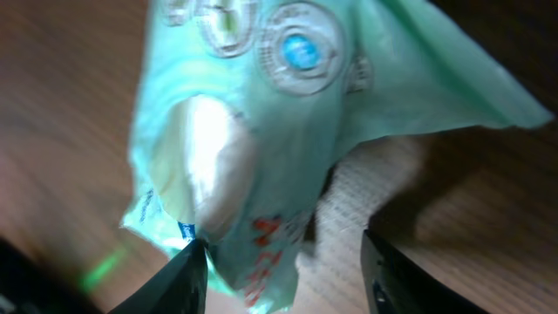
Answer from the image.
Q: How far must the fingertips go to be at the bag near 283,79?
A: about 6.1 centimetres
